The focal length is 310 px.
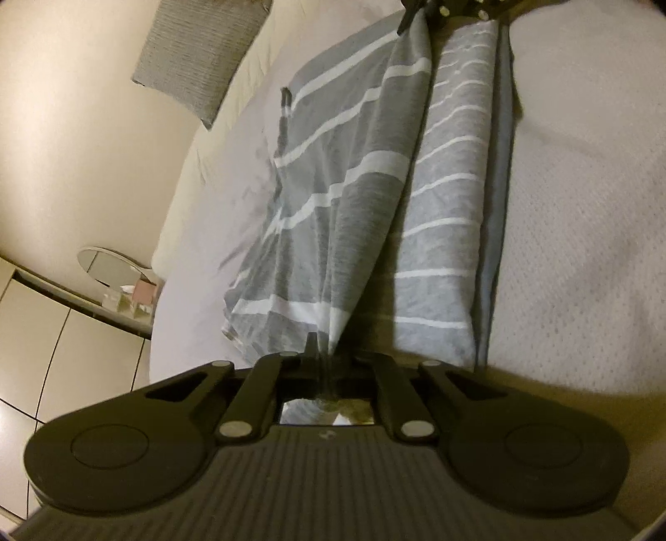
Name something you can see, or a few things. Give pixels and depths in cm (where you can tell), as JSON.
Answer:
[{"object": "bed", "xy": [582, 217], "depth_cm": 6.8}, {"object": "grey striped shirt", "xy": [345, 196]}]

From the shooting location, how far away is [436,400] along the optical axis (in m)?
0.074

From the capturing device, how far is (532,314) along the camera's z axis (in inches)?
3.05

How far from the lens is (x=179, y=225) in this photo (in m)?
1.034

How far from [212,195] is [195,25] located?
1.625ft

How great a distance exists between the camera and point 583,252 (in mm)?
66

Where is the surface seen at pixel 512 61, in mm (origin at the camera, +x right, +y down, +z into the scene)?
(87, -99, 105)

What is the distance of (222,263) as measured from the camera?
40.0cm

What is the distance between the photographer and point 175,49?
0.621 metres

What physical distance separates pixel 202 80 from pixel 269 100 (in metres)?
0.370

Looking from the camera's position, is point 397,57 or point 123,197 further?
point 123,197

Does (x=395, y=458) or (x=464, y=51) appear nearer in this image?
(x=395, y=458)

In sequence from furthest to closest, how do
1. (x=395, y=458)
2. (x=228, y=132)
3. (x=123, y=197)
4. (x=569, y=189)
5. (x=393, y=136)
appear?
(x=123, y=197) → (x=228, y=132) → (x=393, y=136) → (x=569, y=189) → (x=395, y=458)

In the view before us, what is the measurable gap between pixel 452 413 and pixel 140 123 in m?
1.230

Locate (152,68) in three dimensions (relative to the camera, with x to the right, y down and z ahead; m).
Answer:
(-0.528, -0.592, 0.664)

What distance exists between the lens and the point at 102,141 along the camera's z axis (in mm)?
908

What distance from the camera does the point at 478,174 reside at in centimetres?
9.5

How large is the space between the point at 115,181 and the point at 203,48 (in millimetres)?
735
